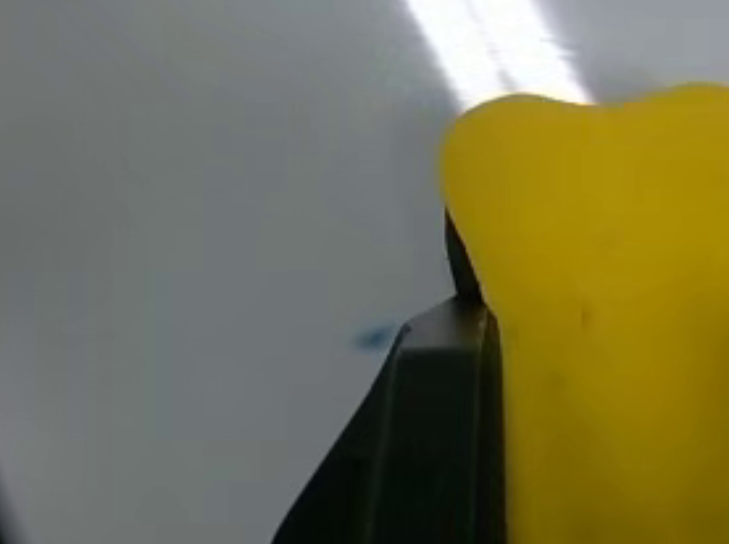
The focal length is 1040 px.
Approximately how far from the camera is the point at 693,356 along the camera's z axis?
8.4 cm

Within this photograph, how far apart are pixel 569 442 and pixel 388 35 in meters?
0.065

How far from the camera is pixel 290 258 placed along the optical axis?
0.125 m

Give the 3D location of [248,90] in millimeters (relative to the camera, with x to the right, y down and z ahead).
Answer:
(-14, -22, 130)

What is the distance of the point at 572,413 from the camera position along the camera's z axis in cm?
8.4

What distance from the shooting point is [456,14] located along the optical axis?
0.424ft

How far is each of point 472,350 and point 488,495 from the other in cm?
1.3

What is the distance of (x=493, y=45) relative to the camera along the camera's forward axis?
0.128 metres

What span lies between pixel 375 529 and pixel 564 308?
3.0 centimetres

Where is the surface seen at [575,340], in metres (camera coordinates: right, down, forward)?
(0.018, 0.006, 0.086)

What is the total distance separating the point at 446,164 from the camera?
0.095m

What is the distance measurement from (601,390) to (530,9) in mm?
62

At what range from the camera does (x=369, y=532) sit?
2.60 inches

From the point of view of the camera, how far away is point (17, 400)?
12.6cm

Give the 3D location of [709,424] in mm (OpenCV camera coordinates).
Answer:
(28, 12, 81)

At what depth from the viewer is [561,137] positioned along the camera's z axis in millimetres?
94
